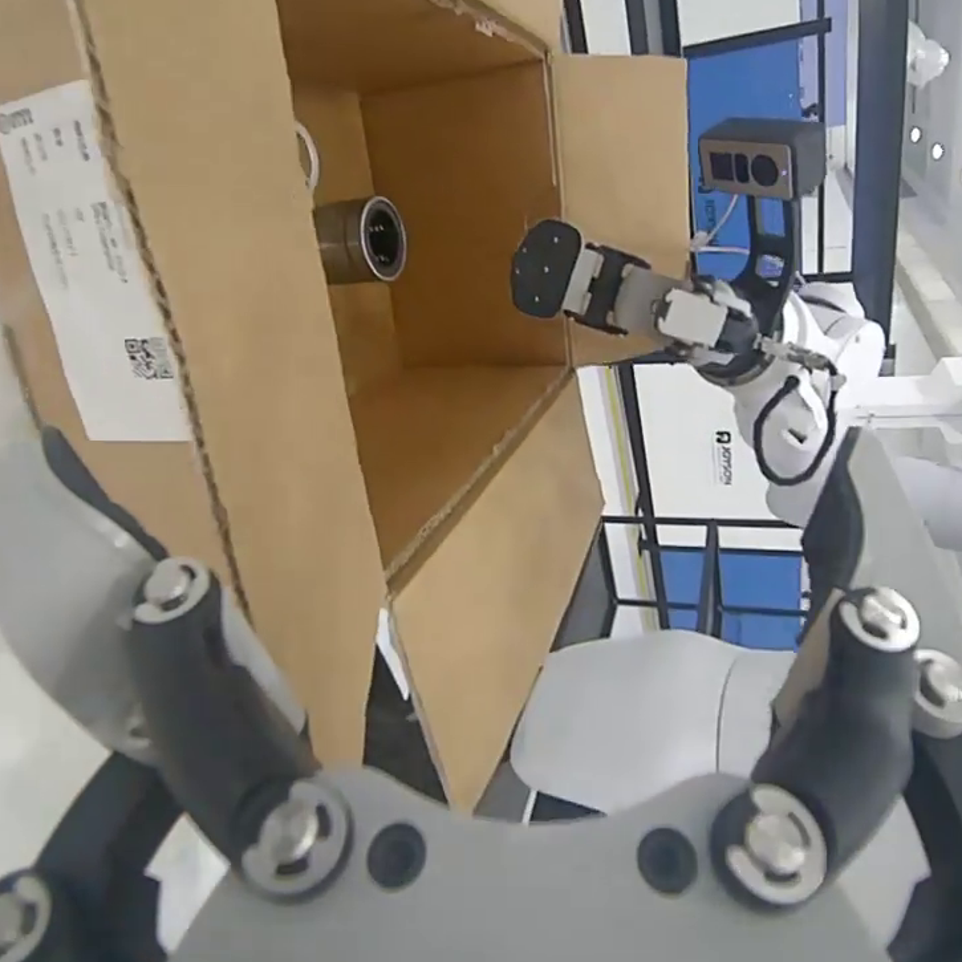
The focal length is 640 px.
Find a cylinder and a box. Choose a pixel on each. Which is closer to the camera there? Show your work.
Cylinder: at (361, 235), depth: about 39.3 cm
Box: at (426, 376), depth: about 51.6 cm
Compare the depths: 39.3 < 51.6
Answer: cylinder
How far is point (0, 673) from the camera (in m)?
0.24
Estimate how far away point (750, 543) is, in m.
3.95
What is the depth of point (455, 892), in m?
0.06
